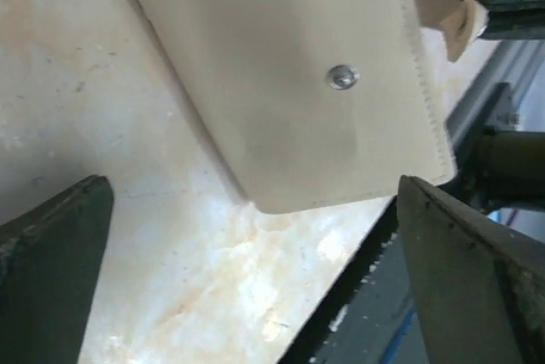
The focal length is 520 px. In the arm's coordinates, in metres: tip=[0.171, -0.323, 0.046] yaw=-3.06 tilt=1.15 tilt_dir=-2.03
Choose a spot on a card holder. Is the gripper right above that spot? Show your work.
Card holder: pixel (279, 1)
Spot straight below the gripper: (166, 180)
Offset right in the image ≈ 0.004 m
Offset up in the image ≈ 0.054 m
Image right, in the arm's axes = (cos(yaw), sin(yaw)) = (cos(-3.06), sin(-3.06)) = (-0.997, -0.082)
Image up, in the arm's axes = (-sin(yaw), cos(yaw)) = (0.082, -0.997)
Move = offset right × image right + offset up × image up = 0.004 × (-0.997, -0.082) + 0.054 × (0.082, -0.997) = (0.000, -0.054) m
Goal = tip + move = (0.171, -0.323) + (0.000, -0.054) = (0.171, -0.377) m
Distance to move = √(0.000² + (-0.054)²) = 0.054 m
Lined up (within 0.02 m)? 0.054 ≥ 0.02, so no
